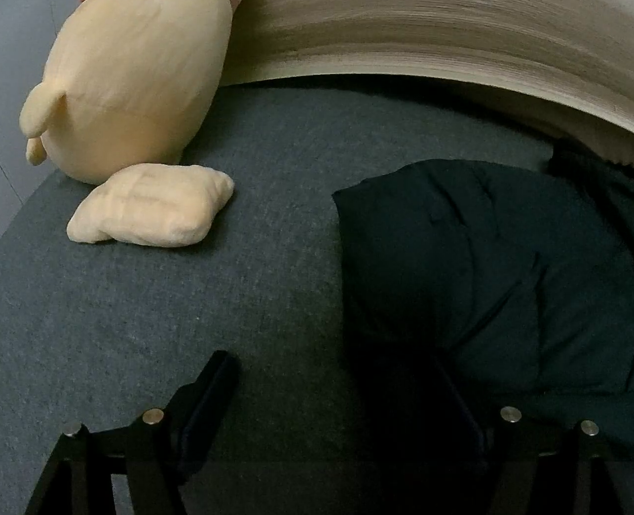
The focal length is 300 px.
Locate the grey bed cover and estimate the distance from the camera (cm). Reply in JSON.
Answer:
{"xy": [129, 312], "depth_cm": 13.1}

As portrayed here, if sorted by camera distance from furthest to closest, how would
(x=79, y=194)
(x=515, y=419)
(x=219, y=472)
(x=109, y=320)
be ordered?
(x=79, y=194), (x=109, y=320), (x=219, y=472), (x=515, y=419)

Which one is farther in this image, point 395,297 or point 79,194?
point 79,194

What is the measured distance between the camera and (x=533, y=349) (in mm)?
102

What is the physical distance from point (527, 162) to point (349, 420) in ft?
0.87

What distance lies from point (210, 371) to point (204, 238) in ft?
0.27

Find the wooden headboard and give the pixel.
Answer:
(425, 26)

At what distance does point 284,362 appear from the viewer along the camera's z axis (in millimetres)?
119

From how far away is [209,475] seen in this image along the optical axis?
0.09 m

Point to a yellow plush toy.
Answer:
(138, 65)

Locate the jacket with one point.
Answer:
(523,282)

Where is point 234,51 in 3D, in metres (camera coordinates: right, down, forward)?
(-0.087, -0.217, 0.257)

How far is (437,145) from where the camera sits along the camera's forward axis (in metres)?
0.22

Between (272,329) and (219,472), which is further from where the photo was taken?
(272,329)

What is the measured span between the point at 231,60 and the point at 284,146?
0.515 feet

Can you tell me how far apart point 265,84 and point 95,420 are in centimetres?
32.6

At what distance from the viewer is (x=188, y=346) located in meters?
0.12

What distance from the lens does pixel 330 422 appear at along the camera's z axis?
104 mm

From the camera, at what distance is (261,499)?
3.28 inches

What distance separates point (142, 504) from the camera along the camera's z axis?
0.133ft

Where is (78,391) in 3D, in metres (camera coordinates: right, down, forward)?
(-0.118, 0.063, 0.104)
